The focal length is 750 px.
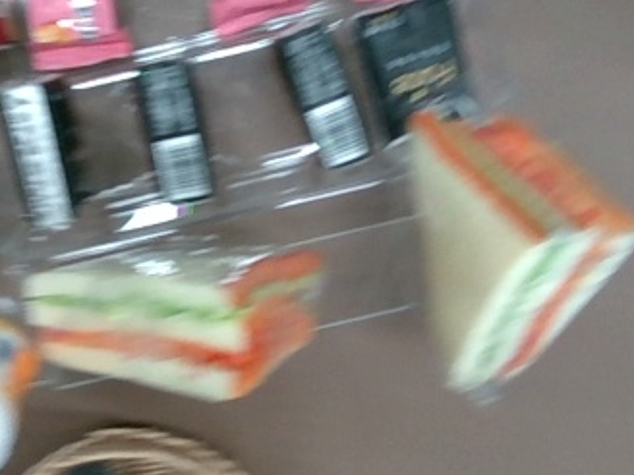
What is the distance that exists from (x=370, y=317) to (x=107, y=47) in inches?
10.68

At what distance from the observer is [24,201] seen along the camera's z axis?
36.5 centimetres

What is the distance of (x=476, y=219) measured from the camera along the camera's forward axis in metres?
0.327

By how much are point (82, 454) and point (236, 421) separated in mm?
121

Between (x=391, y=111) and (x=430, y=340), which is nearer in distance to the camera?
(x=391, y=111)

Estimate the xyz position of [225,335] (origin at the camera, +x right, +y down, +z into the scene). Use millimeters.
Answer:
(-36, 38, 286)

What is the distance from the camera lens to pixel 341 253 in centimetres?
54.3

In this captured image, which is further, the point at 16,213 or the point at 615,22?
the point at 615,22

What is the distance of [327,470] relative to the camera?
0.593 meters

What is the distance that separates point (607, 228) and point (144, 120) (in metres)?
0.214

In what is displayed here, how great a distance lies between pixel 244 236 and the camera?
0.530 meters

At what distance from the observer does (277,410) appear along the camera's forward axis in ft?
1.879

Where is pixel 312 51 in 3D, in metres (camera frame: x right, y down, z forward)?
(-0.003, -0.091, 0.371)

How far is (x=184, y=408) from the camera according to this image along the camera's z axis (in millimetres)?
559

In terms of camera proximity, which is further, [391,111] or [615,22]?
[615,22]

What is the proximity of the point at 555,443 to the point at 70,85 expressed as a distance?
1.509 feet

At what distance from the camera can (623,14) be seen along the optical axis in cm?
54.1

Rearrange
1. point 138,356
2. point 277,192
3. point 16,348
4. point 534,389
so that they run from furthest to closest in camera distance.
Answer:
point 534,389
point 277,192
point 16,348
point 138,356

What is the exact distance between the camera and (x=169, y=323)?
0.302 metres

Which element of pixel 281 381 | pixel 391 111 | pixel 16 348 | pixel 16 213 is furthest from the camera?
pixel 281 381

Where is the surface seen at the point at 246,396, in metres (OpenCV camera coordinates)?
(-0.055, 0.122, 0.566)

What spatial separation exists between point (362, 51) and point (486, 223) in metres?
0.131

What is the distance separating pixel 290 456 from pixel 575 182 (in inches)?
13.71
